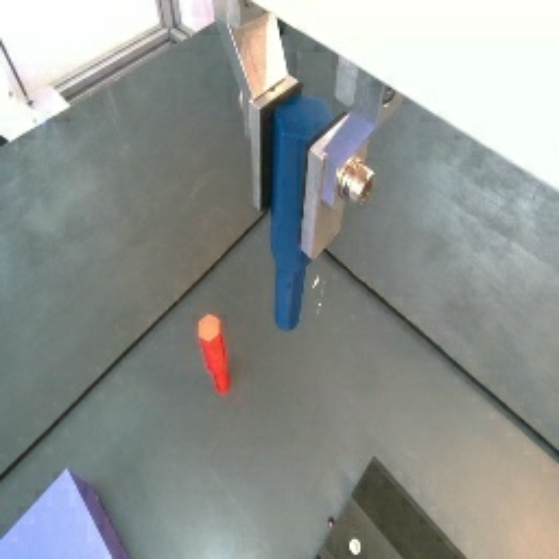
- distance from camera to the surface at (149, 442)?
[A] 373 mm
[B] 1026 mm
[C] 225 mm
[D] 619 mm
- A
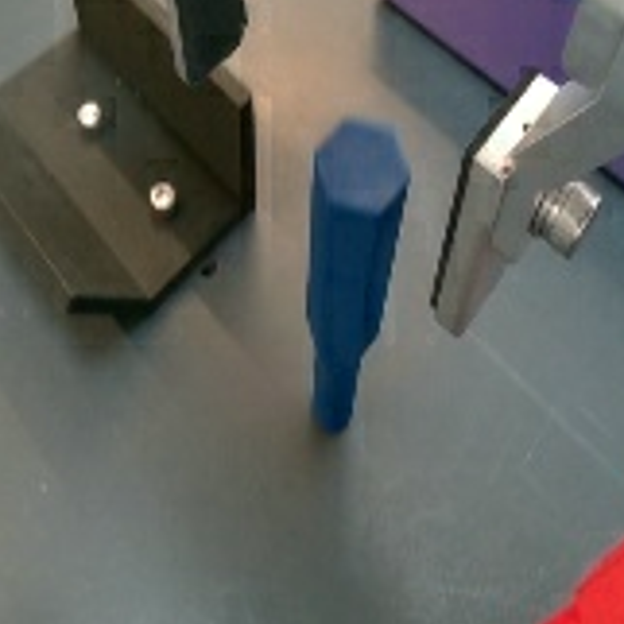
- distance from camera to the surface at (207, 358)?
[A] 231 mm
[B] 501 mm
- A
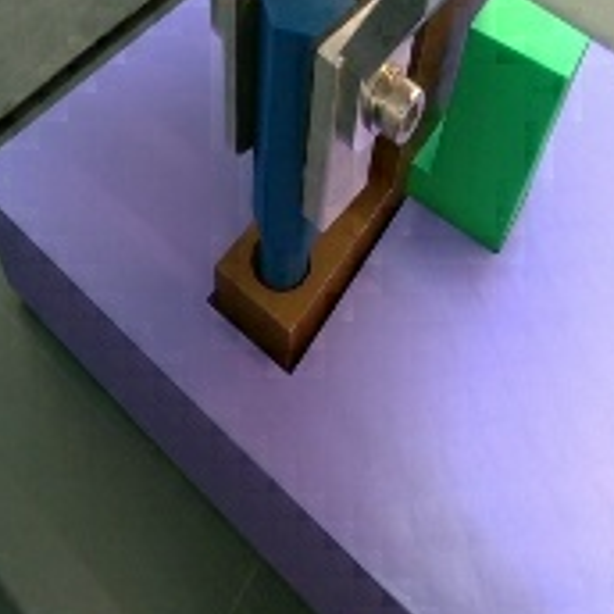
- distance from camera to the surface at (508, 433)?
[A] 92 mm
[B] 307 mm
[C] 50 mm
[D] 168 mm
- D
